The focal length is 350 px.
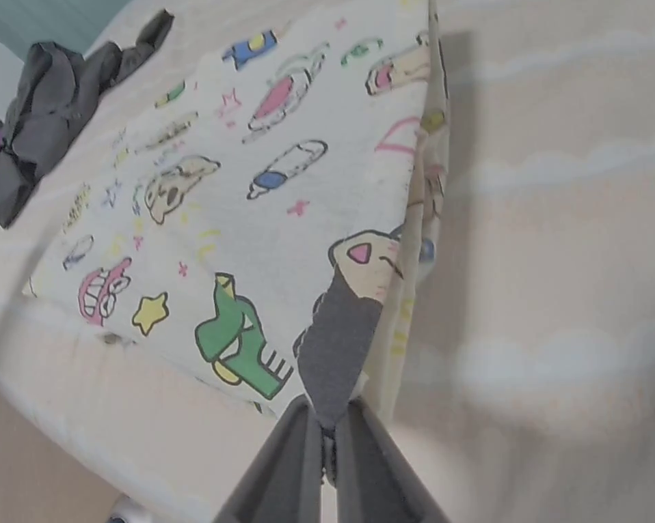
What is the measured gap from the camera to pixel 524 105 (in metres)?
0.15

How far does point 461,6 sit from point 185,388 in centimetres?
28.8

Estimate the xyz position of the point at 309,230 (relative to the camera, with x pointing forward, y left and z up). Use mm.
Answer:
(113, 6, 10)

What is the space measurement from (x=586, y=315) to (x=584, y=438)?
4.0 cm

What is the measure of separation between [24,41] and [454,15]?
2.81 meters

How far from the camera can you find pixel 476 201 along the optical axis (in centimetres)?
14.0

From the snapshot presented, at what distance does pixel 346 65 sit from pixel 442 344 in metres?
0.12

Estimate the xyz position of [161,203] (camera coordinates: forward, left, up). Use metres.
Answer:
(0.163, 0.082, 0.028)

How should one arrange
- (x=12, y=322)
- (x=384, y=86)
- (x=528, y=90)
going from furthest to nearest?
(x=12, y=322)
(x=528, y=90)
(x=384, y=86)

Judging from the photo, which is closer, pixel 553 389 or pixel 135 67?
pixel 553 389

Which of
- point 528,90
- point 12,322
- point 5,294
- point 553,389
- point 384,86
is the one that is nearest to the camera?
point 553,389

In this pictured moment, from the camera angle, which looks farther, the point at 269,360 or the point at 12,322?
the point at 12,322

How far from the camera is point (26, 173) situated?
456 mm

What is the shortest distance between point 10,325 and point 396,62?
17.39 inches

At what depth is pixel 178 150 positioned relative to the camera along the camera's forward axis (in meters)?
0.18

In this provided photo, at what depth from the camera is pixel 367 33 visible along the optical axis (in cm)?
14.4

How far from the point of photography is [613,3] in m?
0.14

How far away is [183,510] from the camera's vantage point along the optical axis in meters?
0.14

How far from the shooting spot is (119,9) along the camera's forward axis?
58.01 inches

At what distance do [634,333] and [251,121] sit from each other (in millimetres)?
183

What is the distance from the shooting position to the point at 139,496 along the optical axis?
0.15 m

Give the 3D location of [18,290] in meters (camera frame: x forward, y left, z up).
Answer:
(0.326, 0.353, -0.044)

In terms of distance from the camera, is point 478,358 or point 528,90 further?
point 528,90
